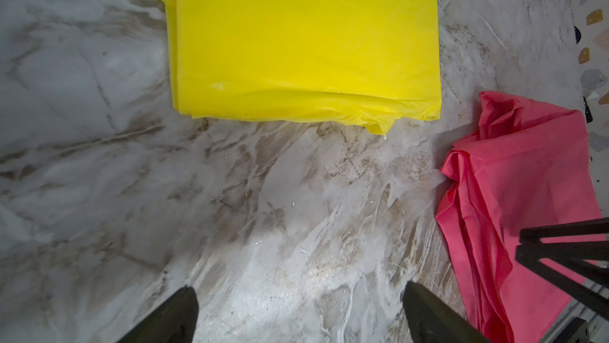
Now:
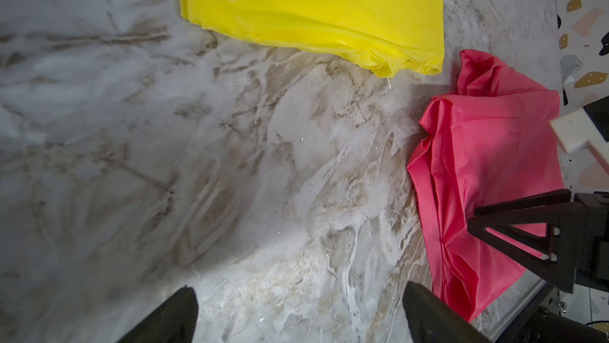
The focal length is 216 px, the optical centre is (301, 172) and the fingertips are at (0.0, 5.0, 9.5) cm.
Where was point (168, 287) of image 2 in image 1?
out of view
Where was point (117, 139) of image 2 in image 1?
[115, 230]
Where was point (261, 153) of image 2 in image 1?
[251, 223]
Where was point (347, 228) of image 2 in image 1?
[342, 287]
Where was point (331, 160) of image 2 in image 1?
[324, 220]
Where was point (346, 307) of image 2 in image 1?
out of view
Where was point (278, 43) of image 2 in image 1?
[267, 119]
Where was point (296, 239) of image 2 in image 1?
[288, 303]
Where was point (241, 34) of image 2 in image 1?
[230, 115]
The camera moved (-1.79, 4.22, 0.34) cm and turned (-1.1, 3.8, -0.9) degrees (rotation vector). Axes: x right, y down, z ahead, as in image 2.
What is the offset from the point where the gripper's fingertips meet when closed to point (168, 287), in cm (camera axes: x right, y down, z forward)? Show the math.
Match in image 1: out of view, so can't triangulate
Depth ≈ 12.1 cm
Right of the camera ≈ -7.4 cm
Down from the camera ≈ 6.1 cm
Offset = (right, down, depth) − fingertips = (-7.4, 6.1, 12.1) − (0.0, 5.0, 9.5) = (-7.4, 1.1, 2.6) cm
If I closed now, would that point be between the fingertips? no
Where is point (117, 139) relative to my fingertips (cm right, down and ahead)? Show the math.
Match in image 1: (115, 230)
Lens distortion: small
Without the rotation = (115, 230) rotated by (1.1, -3.8, 0.9) degrees = (89, 226)
Shift in y = 226 − 139 = 87 px
Pixels from centre = 226 − 172 = 54 px
Depth = (focal length × move down − pixels from centre × move ahead) / shift = (216 × 4.22 − 54 × 0.34) / 87 = (911.52 − 18.36) / 87 = 893.16 / 87 = 10.3 cm
Right of the camera = (x − centre x) × depth / focal length = (117 − 301) × 10.3 / 216 = -8.8 cm
Down from the camera = (y − centre y) × depth / focal length = (139 − 172) × 10.3 / 216 = -1.6 cm
Offset = (right, down, depth) − fingertips = (-8.8, -1.6, 10.3) − (0.0, 5.0, 9.5) = (-8.8, -6.6, 0.8) cm
If I closed now, would that point be between the fingertips? no
